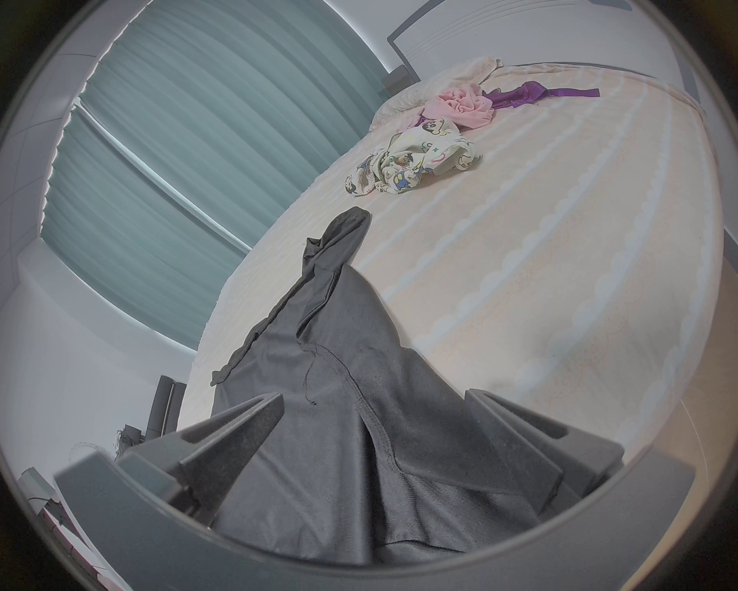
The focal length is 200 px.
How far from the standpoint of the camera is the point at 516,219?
0.17m

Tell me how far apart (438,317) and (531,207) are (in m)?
0.15

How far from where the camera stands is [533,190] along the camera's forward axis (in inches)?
6.55

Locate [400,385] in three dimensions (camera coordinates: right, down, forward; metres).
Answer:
(0.026, 0.072, 0.152)

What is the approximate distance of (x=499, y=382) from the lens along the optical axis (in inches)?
4.49

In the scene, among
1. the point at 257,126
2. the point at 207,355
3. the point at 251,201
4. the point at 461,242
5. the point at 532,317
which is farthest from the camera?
the point at 251,201

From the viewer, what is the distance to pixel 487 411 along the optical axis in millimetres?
68

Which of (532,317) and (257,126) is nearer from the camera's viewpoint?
(532,317)

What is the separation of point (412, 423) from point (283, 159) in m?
1.68

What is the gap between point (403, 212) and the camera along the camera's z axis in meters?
0.30

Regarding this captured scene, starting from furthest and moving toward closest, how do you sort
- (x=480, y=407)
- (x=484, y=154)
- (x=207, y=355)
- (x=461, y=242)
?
(x=207, y=355), (x=484, y=154), (x=461, y=242), (x=480, y=407)

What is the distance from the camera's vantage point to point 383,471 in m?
0.12

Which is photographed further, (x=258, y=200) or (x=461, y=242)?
(x=258, y=200)

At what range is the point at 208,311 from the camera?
1721 millimetres

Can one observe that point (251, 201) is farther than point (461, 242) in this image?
Yes

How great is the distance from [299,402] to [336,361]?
0.07 m

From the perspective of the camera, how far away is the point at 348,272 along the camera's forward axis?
283 mm

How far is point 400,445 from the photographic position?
0.404ft

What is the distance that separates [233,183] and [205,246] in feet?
1.93

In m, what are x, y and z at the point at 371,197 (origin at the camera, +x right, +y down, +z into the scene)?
(0.008, -0.210, 0.401)

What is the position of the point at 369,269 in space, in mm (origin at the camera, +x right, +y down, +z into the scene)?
(1, -36, 271)

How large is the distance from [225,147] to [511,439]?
180.8cm

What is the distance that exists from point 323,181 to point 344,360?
961mm
